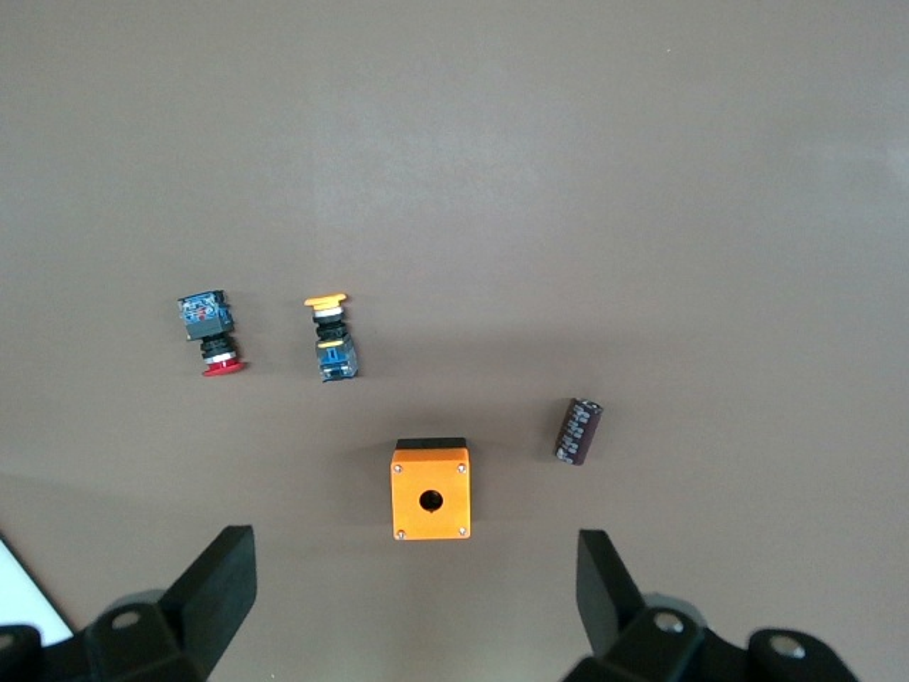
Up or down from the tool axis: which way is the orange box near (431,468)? down
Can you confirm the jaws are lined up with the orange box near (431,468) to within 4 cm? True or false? False.
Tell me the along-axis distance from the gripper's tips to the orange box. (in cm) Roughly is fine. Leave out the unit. 33
